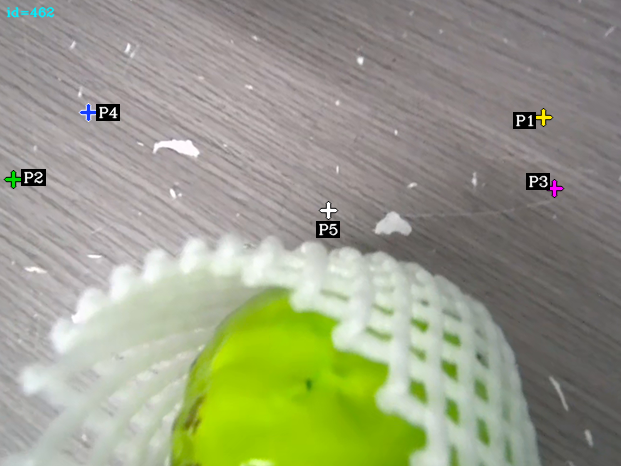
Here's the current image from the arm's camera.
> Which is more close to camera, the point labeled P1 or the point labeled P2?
the point labeled P1
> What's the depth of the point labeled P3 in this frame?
~12.9cm
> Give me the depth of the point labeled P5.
~14.7cm
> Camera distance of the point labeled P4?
~17.2cm
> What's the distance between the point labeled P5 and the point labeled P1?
~6.8cm
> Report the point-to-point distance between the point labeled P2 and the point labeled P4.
~3.5cm
